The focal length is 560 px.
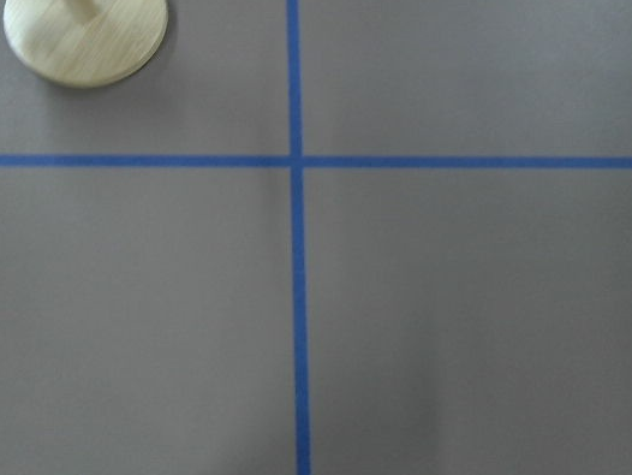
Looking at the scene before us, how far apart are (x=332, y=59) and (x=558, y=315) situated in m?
0.267

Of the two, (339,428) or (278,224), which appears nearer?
(339,428)

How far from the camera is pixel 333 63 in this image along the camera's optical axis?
456 millimetres

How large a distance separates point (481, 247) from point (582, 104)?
0.151 m

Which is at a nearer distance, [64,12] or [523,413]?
[523,413]

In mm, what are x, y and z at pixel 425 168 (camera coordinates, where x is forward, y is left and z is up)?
(443, -86, 54)

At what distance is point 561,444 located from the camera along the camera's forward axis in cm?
40.5

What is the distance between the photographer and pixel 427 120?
17.76 inches

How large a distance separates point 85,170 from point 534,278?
0.352 meters

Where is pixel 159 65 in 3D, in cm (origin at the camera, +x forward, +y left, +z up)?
(44.6, 12.5, 13.7)

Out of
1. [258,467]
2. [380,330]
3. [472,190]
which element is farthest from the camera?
[472,190]

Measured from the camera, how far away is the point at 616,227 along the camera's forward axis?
44.3 centimetres

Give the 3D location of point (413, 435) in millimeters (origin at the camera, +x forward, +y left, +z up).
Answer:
(400, -70, -142)

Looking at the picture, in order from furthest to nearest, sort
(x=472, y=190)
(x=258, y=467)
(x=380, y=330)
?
(x=472, y=190), (x=380, y=330), (x=258, y=467)

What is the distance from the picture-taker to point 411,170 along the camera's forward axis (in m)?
0.442

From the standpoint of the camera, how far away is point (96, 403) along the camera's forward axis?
38.9 centimetres

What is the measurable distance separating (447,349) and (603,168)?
0.641 ft

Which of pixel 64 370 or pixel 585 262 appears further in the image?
pixel 585 262

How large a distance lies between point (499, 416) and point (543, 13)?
333mm

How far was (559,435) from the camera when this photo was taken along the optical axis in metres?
0.406

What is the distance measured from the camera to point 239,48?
45.4 centimetres

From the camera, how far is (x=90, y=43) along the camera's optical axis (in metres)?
0.433

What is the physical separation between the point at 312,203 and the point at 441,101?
5.34 inches
